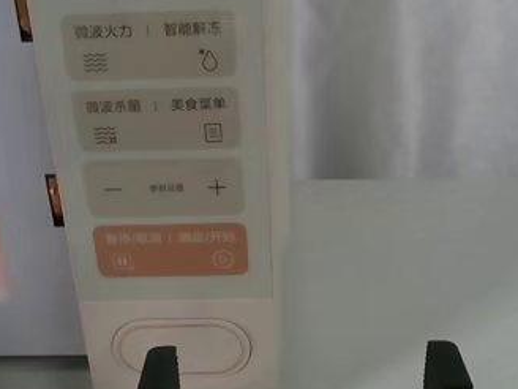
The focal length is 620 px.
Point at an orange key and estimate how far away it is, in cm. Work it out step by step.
Location: (171, 249)
Endpoints: (97, 252), (247, 249)
Apparent size = √((247 − 97)² + (252 − 249)²) = 150 px
Real size ≈ 5.8 cm
Depth = focal length × real size ÷ apparent size = 620 × 5.8 ÷ 150 = 24.0 cm
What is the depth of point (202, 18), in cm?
20.6
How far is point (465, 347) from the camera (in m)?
0.315
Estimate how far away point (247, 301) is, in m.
0.248
